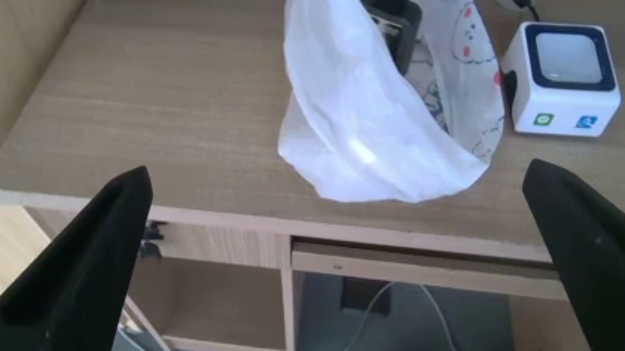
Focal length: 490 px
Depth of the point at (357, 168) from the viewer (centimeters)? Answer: 43.0 centimeters from the camera.
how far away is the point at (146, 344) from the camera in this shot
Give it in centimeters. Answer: Roughly 102.7 centimeters from the viewpoint.
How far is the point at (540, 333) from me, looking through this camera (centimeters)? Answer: It's about 93.9 centimeters away.
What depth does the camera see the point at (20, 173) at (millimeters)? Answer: Roughly 466 millimeters.
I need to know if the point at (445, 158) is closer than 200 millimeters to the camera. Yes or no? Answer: no
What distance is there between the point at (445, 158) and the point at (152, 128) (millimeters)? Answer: Roughly 290 millimeters.
